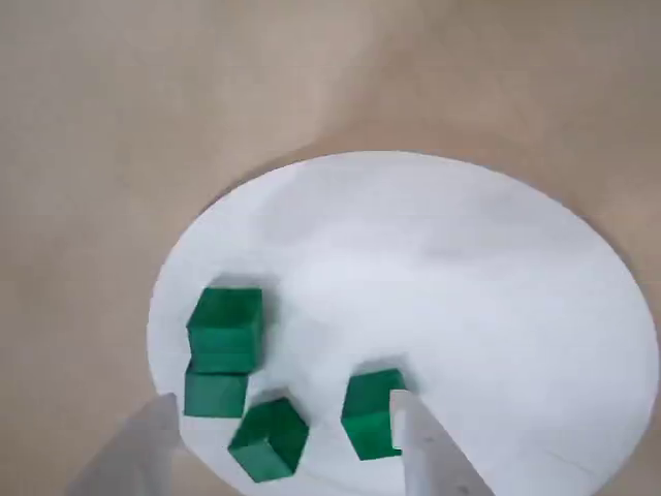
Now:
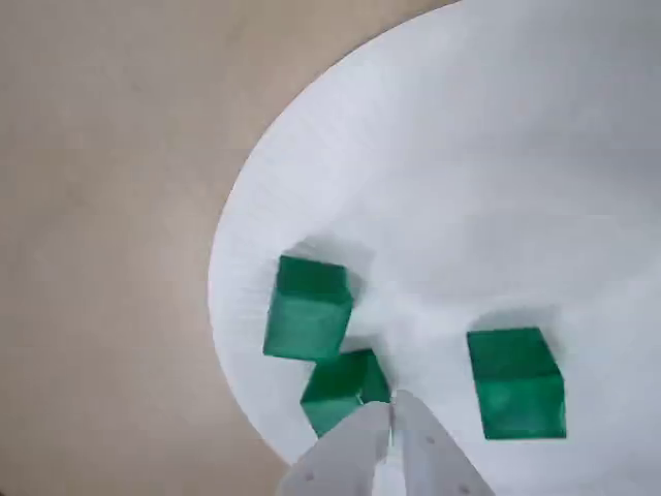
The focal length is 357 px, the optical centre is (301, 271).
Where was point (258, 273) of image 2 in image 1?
[185, 349]
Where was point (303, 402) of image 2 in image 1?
[229, 448]
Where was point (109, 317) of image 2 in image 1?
[83, 391]
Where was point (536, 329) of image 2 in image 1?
[396, 370]
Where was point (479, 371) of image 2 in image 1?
[349, 410]
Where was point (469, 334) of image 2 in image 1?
[351, 378]
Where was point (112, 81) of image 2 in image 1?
[53, 222]
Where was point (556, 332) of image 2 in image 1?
[411, 369]
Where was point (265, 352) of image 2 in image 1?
[190, 415]
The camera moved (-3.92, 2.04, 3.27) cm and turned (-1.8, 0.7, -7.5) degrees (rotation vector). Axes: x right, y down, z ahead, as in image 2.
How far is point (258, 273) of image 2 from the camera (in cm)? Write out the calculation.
In image 1: (185, 349)
Lens distortion: small
Corrected for the turn = (185, 349) rotated by (1.8, -0.7, 7.5) degrees = (172, 322)
Shift in x = 172 - 258 = -86 px
Pixels from centre = 172 - 301 = -129 px
Depth = (focal length * move right - pixels from centre * move ahead) / shift = (357 * (-3.92) - (-129) * 3.27) / (-86) = (-1399.44 - (-421.83)) / (-86) = -977.61 / (-86) = 11.4 cm
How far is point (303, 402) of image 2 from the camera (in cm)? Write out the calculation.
In image 1: (229, 448)
Lens distortion: small
Corrected for the turn = (229, 448) rotated by (1.8, -0.7, 7.5) degrees = (204, 424)
Shift in x = 204 - 303 = -99 px
Pixels from centre = 204 - 301 = -97 px
Depth = (focal length * move right - pixels from centre * move ahead) / shift = (357 * (-3.92) - (-97) * 3.27) / (-99) = (-1399.44 - (-317.19)) / (-99) = -1082.25 / (-99) = 10.9 cm
